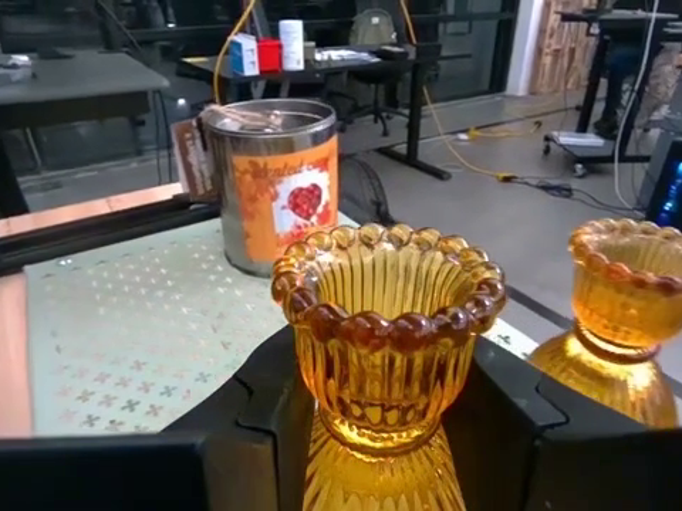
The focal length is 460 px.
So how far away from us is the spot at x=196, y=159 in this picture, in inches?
11.3
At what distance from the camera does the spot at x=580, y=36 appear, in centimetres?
452.2
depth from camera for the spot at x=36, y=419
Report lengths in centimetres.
18.9
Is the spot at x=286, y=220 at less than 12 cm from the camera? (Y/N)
N
